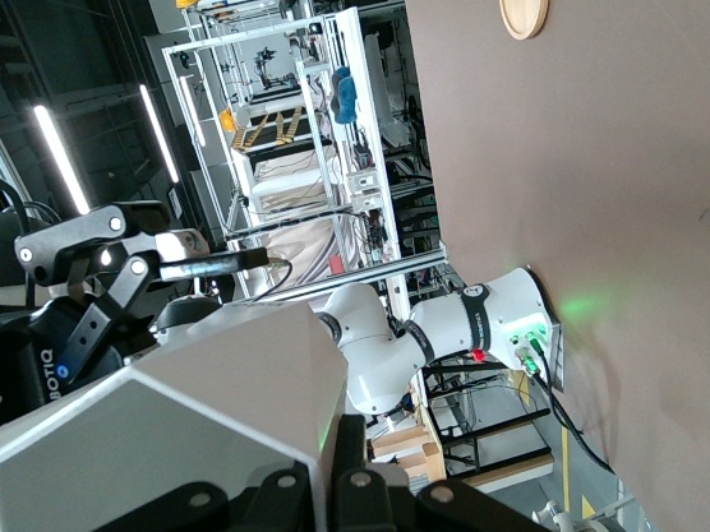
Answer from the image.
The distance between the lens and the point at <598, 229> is 0.691m.
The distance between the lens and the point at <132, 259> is 0.215m.
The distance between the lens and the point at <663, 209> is 0.543m.
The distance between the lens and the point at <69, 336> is 0.221m.
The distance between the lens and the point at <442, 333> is 0.932m.
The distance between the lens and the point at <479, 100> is 1.029m.
